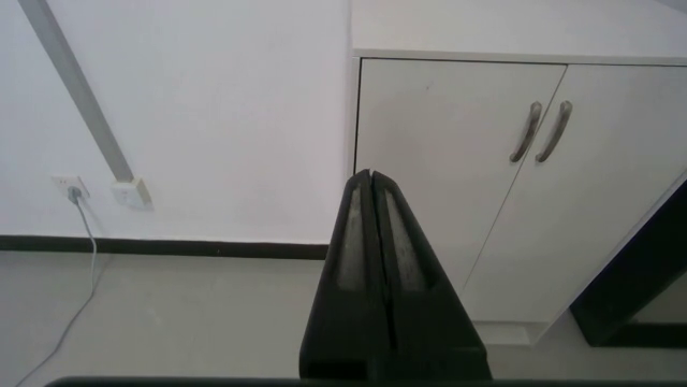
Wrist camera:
the handles at (x=527, y=134) z-depth: 43.2 cm
d_depth(the spot at (x=215, y=206), the spot at (x=586, y=117)): 47.2 cm
distance camera to the spot at (x=88, y=278): 96.3 cm
the spot at (x=589, y=29) range from camera: 42.8 cm
distance from camera to the spot at (x=531, y=263): 62.9 cm
